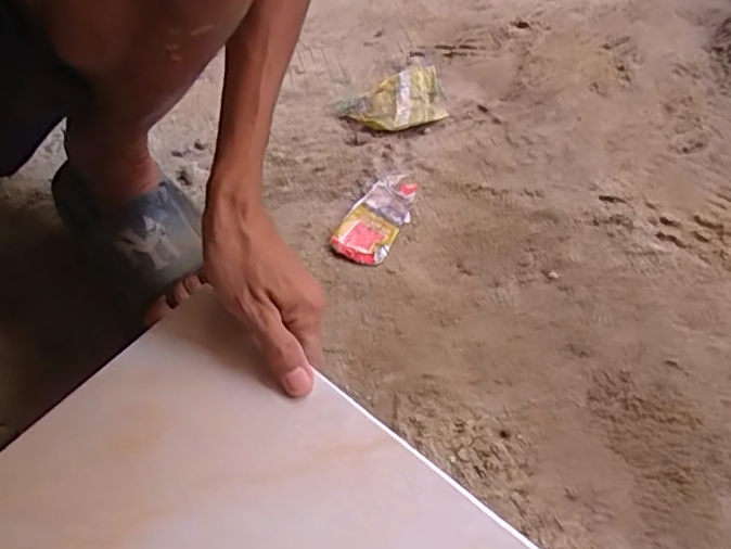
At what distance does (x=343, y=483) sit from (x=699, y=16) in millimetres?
820

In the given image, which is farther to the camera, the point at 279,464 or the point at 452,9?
the point at 452,9

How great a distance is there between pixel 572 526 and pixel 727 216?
1.110ft

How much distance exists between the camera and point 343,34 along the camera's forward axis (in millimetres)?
888

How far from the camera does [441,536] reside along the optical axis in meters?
0.373

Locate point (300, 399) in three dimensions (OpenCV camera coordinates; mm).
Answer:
(-44, 85, 439)

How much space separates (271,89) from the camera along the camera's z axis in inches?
18.17

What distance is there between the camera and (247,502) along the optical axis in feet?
1.334

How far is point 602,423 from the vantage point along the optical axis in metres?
0.494

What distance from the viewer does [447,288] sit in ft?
1.941

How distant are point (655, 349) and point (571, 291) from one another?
0.278 feet

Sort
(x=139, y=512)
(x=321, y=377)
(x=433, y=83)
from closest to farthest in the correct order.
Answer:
(x=139, y=512) → (x=321, y=377) → (x=433, y=83)

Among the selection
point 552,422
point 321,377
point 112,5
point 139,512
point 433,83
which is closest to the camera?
point 112,5

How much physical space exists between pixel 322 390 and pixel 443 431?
0.382 feet

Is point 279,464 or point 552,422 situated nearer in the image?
point 279,464

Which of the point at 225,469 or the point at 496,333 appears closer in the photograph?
the point at 225,469

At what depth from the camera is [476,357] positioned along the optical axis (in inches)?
21.29

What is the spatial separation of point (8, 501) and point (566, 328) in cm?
43.2

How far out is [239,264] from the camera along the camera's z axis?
17.35 inches

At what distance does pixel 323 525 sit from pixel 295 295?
0.496ft

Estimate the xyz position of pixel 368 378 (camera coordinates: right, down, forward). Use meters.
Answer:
(0.002, 0.087, 0.539)

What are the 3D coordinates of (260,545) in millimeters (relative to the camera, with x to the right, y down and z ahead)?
(-64, 165, 392)

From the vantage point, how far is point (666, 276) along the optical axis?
570mm
